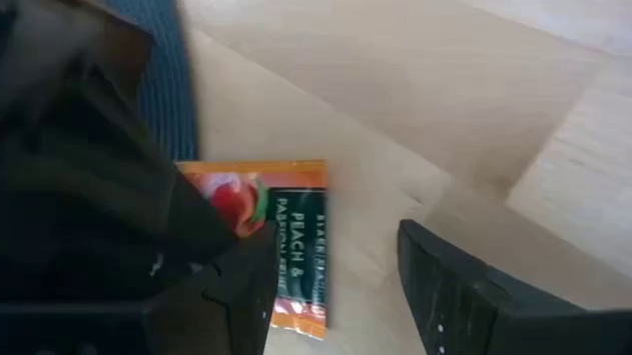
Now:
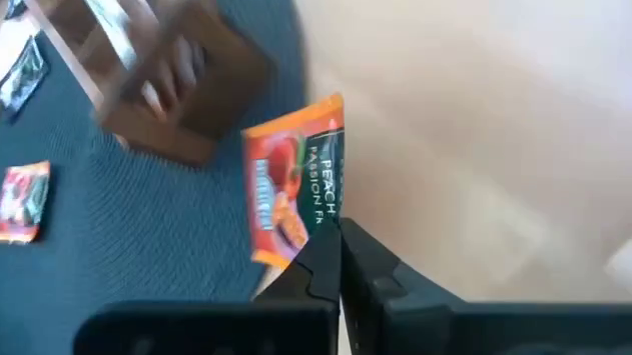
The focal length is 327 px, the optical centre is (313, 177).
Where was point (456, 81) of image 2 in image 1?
[333, 19]
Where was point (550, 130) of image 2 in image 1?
[432, 61]
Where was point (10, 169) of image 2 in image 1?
out of view
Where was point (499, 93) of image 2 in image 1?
[378, 26]
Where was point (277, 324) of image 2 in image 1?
on the gripper
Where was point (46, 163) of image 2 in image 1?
out of view
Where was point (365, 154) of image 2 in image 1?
[255, 121]
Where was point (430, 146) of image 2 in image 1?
[316, 101]
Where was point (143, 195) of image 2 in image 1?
hidden
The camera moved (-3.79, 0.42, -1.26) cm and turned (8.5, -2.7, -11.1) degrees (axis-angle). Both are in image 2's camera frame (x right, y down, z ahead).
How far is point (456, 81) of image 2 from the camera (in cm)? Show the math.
In image 1: (333, 19)
Lens distortion: small
With the camera's turn undone = (333, 19) rotated by (-8.5, 2.7, 11.1) degrees = (371, 82)
Disparity in x = 371 - 456 = -85 px
Pixels from centre = 371 - 313 = 58 px
Depth = (focal length * move right - pixels from centre * move ahead) / disparity = (327 * (-3.79) - 58 * (-1.26)) / (-85) = (-1239.33 - (-73.08)) / (-85) = -1166.25 / (-85) = 13.7 cm
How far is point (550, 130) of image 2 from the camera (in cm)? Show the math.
In image 1: (432, 61)
Lens distortion: small
With the camera's turn undone = (432, 61) rotated by (-8.5, 2.7, 11.1) degrees = (460, 137)
Disparity in x = 460 - 550 = -90 px
Pixels from centre = 460 - 313 = 147 px
Depth = (focal length * move right - pixels from centre * move ahead) / disparity = (327 * (-3.79) - 147 * (-1.26)) / (-90) = (-1239.33 - (-185.22)) / (-90) = -1054.11 / (-90) = 11.7 cm
